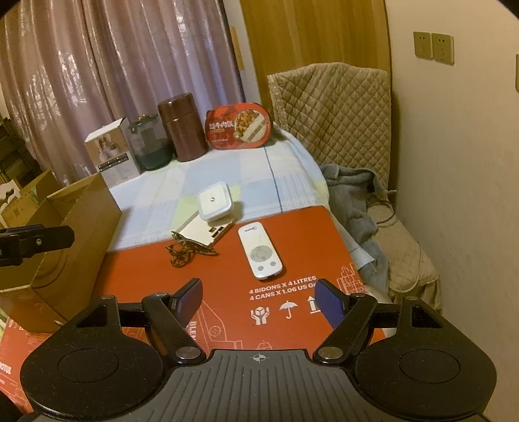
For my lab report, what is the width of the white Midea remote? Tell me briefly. 42 mm or so.
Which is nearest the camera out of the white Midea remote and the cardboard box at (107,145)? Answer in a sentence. The white Midea remote is closer.
